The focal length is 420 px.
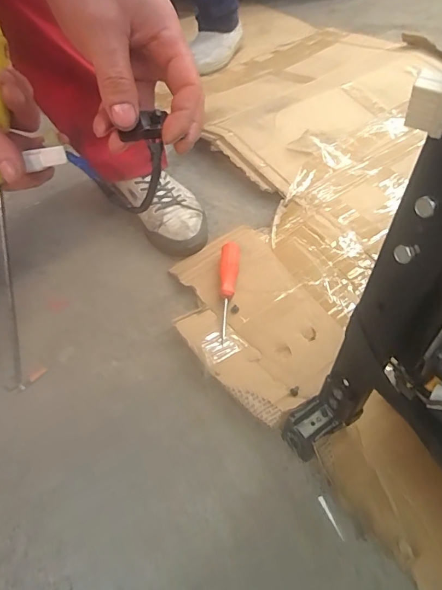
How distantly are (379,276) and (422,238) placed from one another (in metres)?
0.052

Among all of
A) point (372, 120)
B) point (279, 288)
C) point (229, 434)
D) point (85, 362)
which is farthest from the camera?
point (372, 120)

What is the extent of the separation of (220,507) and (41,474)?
0.211 m

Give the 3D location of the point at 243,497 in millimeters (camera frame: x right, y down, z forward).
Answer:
(26, 226, 472)

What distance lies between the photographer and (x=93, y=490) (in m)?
0.476

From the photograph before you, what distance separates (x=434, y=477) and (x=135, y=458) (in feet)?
1.105

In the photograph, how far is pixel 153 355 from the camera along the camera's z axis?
58.9 cm

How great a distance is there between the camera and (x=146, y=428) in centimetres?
52.0

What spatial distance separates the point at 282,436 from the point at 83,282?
0.377 m

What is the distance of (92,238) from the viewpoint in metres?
0.717

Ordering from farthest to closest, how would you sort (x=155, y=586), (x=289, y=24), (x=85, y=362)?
(x=289, y=24) → (x=85, y=362) → (x=155, y=586)

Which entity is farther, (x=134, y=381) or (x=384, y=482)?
(x=134, y=381)

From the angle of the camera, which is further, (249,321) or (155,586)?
(249,321)

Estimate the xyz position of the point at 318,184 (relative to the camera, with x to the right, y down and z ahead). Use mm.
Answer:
(177, -198, 756)

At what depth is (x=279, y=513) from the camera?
0.460 m

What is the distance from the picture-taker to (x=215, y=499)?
471 millimetres

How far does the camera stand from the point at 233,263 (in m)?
0.635

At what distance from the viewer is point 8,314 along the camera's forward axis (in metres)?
0.629

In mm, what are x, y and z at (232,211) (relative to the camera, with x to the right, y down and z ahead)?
(21, -154, 776)

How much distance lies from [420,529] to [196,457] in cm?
24.8

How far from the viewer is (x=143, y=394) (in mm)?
548

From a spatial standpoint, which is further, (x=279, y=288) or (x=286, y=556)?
(x=279, y=288)

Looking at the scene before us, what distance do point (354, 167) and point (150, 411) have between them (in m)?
0.583
